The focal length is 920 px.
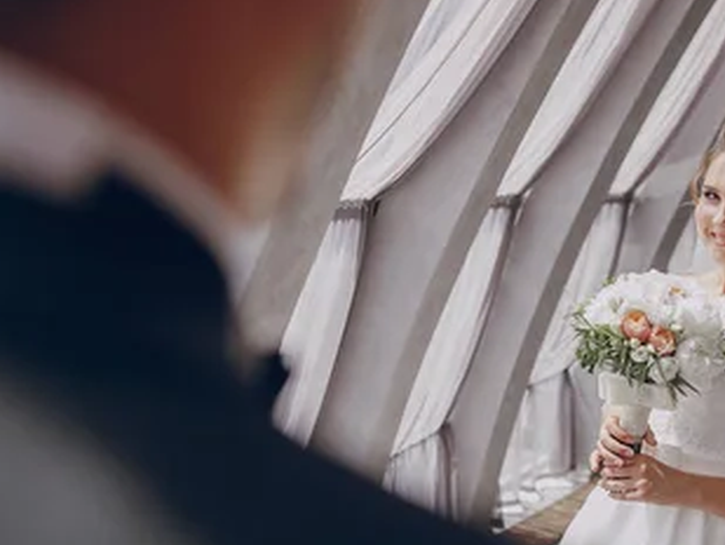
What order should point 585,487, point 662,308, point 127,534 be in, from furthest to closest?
1. point 585,487
2. point 662,308
3. point 127,534

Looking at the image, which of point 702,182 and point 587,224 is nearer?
point 702,182

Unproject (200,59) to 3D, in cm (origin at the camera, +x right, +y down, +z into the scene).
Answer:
(-17, -22, 101)

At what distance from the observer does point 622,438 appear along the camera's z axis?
74.4 inches

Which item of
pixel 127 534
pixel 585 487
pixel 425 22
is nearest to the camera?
pixel 127 534

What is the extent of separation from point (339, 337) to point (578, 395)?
281 cm

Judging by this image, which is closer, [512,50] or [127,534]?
[127,534]

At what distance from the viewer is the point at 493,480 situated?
4.53m

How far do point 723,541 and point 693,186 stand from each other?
826 millimetres

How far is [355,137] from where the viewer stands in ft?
8.32

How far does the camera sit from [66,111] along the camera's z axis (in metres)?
0.78

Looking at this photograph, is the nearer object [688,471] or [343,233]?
[688,471]

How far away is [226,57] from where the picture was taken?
105 centimetres

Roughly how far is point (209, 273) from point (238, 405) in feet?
0.37

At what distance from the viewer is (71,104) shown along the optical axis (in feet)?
2.59

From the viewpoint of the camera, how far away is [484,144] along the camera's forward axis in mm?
3578

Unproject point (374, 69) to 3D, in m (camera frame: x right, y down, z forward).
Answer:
(0.04, -0.55, 2.55)

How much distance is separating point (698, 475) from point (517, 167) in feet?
9.58

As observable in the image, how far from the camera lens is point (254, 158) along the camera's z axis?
1131mm

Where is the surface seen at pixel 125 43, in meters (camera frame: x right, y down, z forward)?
(-0.21, -0.20, 0.85)

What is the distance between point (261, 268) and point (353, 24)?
644 millimetres

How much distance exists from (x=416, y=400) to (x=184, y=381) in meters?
4.00

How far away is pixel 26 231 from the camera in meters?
0.51
